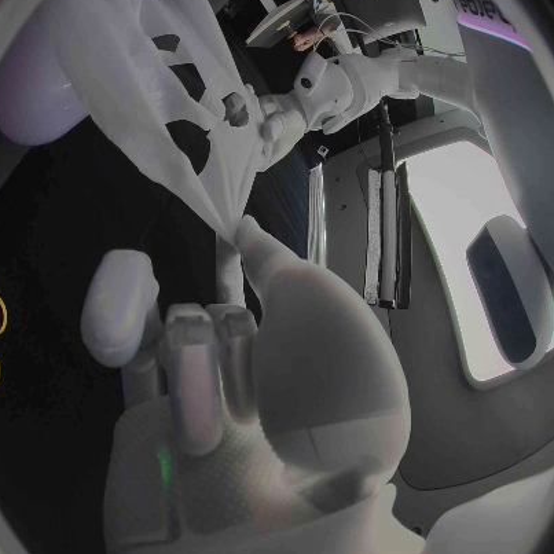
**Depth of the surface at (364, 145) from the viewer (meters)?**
2.09 meters

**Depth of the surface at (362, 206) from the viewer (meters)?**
1.77 meters

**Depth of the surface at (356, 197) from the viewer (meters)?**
1.87 meters

